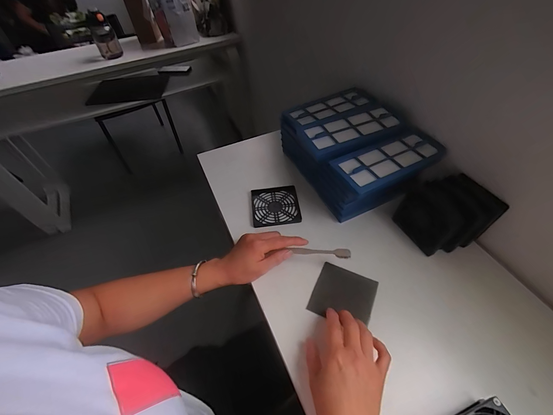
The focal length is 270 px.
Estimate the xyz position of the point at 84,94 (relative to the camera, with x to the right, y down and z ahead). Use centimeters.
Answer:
(-80.6, -47.3, 111.5)

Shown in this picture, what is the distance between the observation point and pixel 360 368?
0.309m

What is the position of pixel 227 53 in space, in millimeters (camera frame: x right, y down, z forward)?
(-237, -738, 1273)

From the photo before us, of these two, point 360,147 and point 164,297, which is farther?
point 360,147

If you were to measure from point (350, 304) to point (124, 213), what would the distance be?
1.477 metres

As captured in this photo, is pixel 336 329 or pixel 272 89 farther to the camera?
pixel 272 89

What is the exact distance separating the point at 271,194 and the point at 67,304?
38.4 cm

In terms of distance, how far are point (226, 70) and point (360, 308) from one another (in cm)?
135.6

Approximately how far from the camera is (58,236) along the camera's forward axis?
1.384 meters

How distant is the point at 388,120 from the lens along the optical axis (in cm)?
54.8

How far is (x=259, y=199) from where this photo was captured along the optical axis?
57.6cm

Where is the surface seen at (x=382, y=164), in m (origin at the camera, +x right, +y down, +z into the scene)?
(0.189, -0.076, 0.476)

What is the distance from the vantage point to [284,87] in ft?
5.315

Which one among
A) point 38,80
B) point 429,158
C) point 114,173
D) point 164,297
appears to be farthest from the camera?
point 114,173

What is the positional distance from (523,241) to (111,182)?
1.721 meters

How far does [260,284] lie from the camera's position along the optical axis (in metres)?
0.448

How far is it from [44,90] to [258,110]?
1.018m

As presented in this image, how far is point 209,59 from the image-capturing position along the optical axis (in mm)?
1298

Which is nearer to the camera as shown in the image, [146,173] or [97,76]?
[97,76]

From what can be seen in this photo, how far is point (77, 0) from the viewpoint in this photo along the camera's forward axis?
5.589 feet

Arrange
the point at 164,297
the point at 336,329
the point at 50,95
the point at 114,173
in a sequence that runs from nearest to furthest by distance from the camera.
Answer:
the point at 336,329, the point at 164,297, the point at 50,95, the point at 114,173

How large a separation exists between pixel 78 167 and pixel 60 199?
0.203 metres

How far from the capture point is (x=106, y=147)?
1442 mm
